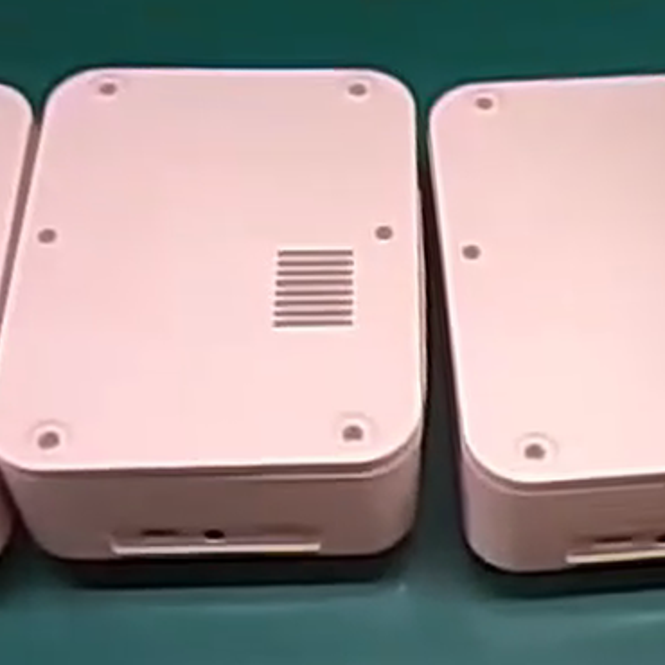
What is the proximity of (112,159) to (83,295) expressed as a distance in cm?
4.4

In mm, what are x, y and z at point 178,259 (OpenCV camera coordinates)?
(-37, -18, 346)

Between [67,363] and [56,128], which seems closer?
[67,363]

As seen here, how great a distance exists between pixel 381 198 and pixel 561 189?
4.6cm

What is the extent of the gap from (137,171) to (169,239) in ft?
0.081

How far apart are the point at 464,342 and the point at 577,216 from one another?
47 mm

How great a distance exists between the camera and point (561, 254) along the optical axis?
34.1cm

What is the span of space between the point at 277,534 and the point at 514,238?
3.65 inches

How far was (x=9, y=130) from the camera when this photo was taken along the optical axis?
37.4 cm

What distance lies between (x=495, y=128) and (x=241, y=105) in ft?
0.222

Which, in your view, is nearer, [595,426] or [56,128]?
[595,426]

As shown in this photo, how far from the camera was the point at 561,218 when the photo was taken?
34.7 cm

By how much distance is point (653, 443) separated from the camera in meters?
0.309

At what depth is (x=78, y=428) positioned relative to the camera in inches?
12.59

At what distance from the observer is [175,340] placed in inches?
13.14

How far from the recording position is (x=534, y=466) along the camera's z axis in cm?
30.7

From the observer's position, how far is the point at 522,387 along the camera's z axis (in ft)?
1.047

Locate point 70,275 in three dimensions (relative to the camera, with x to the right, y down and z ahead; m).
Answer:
(-0.062, -0.014, 0.345)

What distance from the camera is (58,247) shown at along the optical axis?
1.155 ft

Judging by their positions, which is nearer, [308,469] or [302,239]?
[308,469]

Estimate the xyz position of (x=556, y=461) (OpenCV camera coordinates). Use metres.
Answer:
(0.050, 0.029, 0.309)
